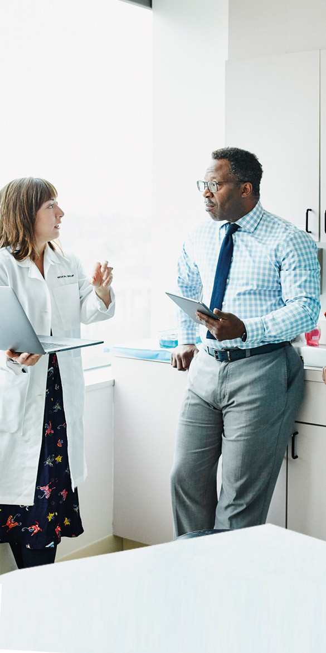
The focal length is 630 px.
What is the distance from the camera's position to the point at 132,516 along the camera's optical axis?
2740mm

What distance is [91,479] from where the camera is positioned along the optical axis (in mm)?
2668

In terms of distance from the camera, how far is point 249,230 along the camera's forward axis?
204 centimetres

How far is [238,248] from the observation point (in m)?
2.05

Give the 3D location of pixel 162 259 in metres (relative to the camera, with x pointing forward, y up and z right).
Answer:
(3.12, 0.33, 0.00)

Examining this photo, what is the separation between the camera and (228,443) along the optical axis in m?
2.06

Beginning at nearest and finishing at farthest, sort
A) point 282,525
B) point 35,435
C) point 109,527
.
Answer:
1. point 35,435
2. point 282,525
3. point 109,527

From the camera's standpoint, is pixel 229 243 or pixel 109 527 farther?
pixel 109 527

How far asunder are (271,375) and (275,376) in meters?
0.02

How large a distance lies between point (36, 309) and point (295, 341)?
108cm

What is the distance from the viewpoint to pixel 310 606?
29 centimetres

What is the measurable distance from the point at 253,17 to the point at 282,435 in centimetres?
169

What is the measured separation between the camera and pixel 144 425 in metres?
2.68

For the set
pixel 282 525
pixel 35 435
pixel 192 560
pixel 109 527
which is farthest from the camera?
pixel 109 527

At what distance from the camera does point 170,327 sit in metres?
3.13

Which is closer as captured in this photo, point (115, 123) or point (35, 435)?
point (35, 435)

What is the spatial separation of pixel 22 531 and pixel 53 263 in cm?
88

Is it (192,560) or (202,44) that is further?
(202,44)

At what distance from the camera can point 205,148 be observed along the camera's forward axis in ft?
9.62

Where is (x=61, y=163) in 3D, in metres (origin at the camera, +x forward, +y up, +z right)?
(2.80, 0.73, -0.45)

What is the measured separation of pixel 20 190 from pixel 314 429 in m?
1.29

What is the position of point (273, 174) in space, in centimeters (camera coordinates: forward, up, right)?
(250, 60, 44)

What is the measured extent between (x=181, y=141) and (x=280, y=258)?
126cm
